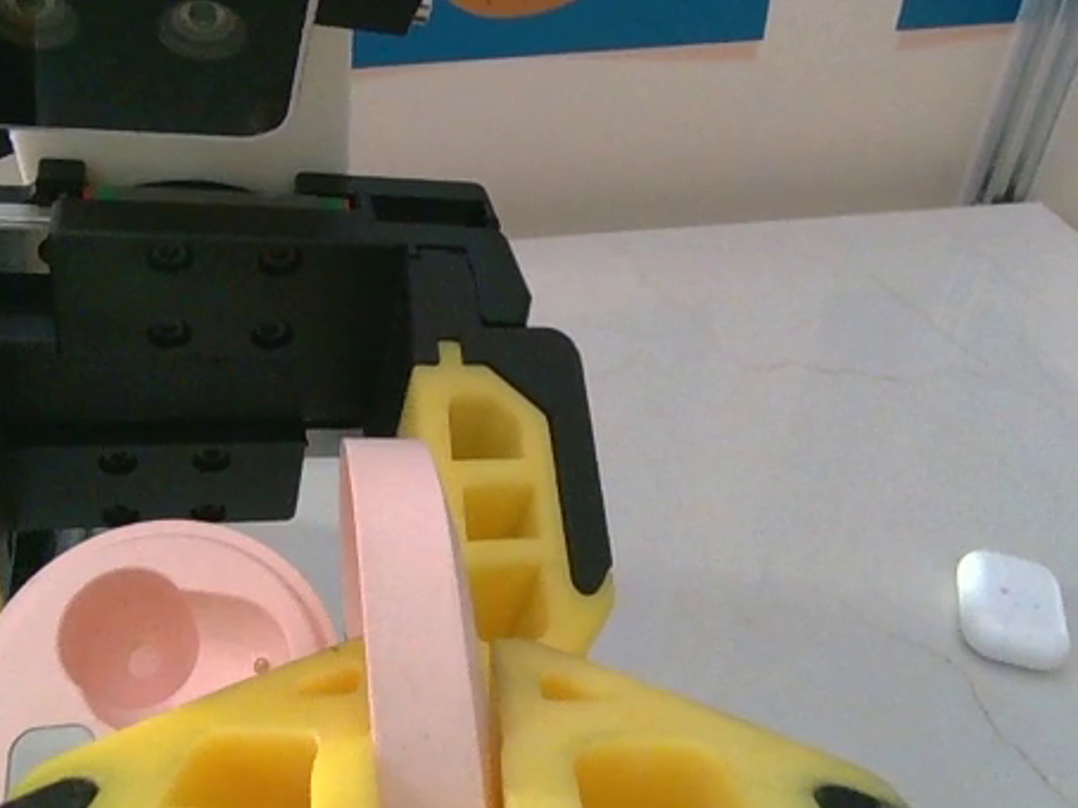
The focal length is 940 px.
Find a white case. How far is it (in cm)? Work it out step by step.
Position in the image: (1007, 609)
Edges: (1013, 557), (1013, 668)
Size in the image = 668 - 557 = 111 px
True size ≈ 5.4 cm
Depth = focal length × true size / size in the image = 940 × 5.4 / 111 = 45.7 cm
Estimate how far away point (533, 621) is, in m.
0.12
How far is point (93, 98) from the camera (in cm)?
11.0
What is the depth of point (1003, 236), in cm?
72.4
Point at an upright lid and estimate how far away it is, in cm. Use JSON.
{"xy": [416, 609], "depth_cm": 7.2}
